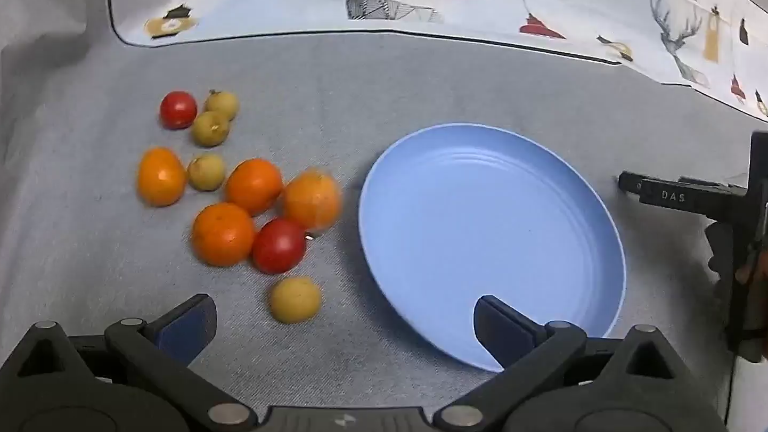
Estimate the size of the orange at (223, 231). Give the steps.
Real size ≈ 3.8 cm
Edge pixels: (217, 266), (228, 203)
Size in pixels = √((228 − 217)² + (266 − 203)²) = 64 px
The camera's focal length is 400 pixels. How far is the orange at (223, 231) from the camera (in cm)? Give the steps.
Depth = focal length × real size ÷ size in pixels = 400 × 3.8 ÷ 64 = 23.8 cm
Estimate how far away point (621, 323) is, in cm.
23.3
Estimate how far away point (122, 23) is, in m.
0.35
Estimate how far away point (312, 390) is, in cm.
19.8
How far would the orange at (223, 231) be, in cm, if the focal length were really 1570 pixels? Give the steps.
Depth = focal length × real size ÷ size in pixels = 1570 × 3.8 ÷ 64 = 93.2 cm
